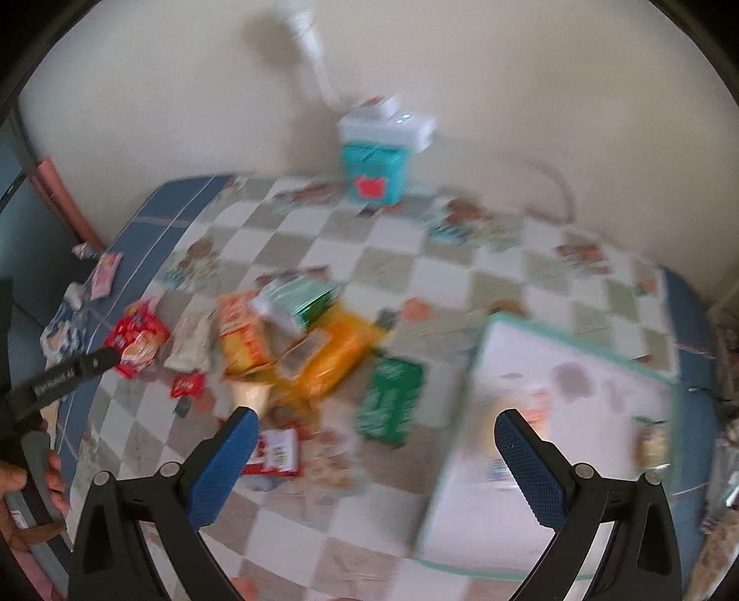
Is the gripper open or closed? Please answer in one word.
Open
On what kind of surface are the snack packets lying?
A table with a checkered covering
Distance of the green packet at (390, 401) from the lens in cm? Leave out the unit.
22.4
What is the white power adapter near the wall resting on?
The white power adapter is resting on top of a teal box.
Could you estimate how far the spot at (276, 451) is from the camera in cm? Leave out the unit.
20.6
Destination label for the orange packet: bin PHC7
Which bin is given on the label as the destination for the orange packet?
The label gives bin PHC7 as the destination.
